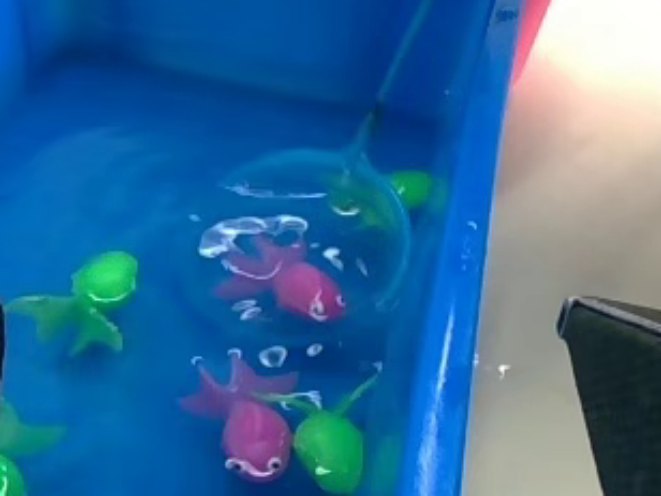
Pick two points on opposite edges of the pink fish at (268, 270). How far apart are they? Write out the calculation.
Real size ≈ 3.8 cm
Endpoints: (222, 260), (337, 287)
Size in the image = sqrt((337 - 222)^2 + (287 - 260)^2) = 118 px
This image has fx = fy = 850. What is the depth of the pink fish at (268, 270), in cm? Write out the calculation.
Distance from the camera = focal length * real size / size in the image = 850 * 3.8 / 118 = 27.4 cm
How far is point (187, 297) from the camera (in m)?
0.258
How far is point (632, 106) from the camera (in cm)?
40.5
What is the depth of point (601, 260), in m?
0.318
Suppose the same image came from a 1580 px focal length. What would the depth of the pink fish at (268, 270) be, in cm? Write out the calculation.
Distance from the camera = focal length * real size / size in the image = 1580 * 3.8 / 118 = 50.9 cm
